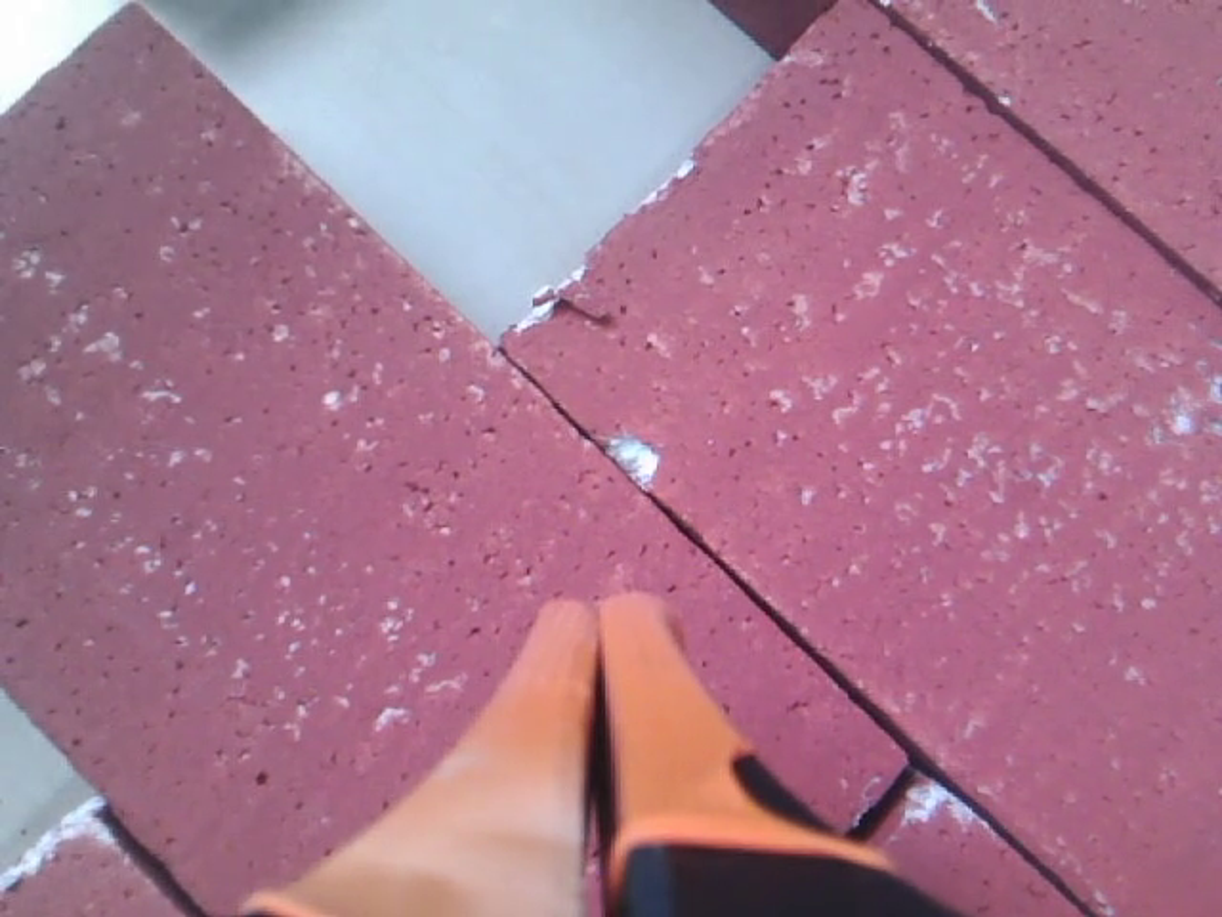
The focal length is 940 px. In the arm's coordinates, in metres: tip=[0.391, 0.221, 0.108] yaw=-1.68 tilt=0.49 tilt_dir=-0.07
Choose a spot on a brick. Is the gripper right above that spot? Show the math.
Brick: pixel (923, 390)
Spot straight below the gripper: (606, 619)
Offset right in the picture ≈ 0.069 m
Offset up in the picture ≈ 0.050 m
Picture right, in the arm's axes = (cos(yaw), sin(yaw)) = (cos(-1.68), sin(-1.68)) = (-0.109, -0.994)
Picture up, in the arm's axes = (-sin(yaw), cos(yaw)) = (0.994, -0.109)
Move = offset right × picture right + offset up × picture up = 0.069 × (-0.109, -0.994) + 0.050 × (0.994, -0.109) = (0.042, -0.074) m
New position = tip + move = (0.391, 0.221) + (0.042, -0.074) = (0.433, 0.147) m
Distance to move = √(0.042² + (-0.074)²) = 0.085 m
Lined up (within 0.02 m)? 0.085 ≥ 0.02, so no
